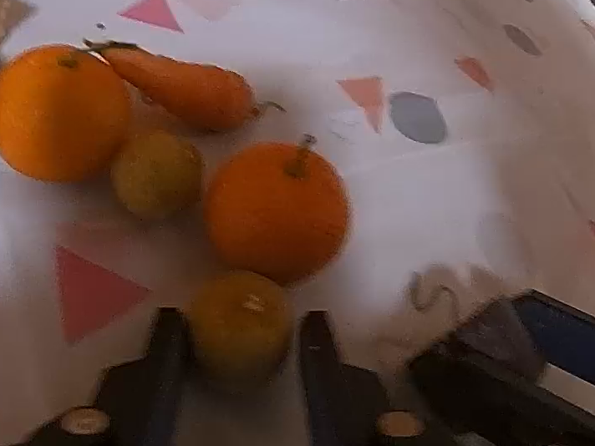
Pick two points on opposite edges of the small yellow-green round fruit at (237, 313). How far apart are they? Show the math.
Physical span ≈ 2.7 cm
Edge pixels: (227, 272), (256, 383)
Span in the image = √((256 − 227)² + (383 − 272)²) = 115 px
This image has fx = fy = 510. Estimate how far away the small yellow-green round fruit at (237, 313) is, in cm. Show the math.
Depth = focal length × physical span ÷ span in the image = 510 × 2.7 ÷ 115 = 12.0 cm
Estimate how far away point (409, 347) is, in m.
0.146
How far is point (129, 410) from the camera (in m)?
0.083
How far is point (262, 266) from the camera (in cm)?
12.9
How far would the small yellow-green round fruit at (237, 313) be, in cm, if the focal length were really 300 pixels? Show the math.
Depth = focal length × physical span ÷ span in the image = 300 × 2.7 ÷ 115 = 7.0 cm
